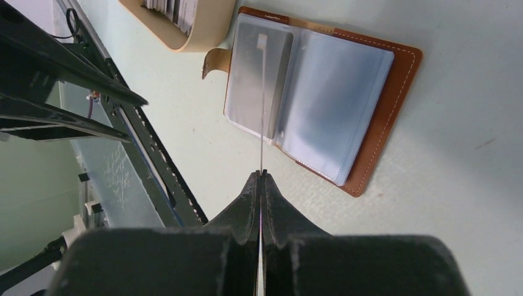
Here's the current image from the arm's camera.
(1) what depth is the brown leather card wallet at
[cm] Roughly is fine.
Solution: 15 cm
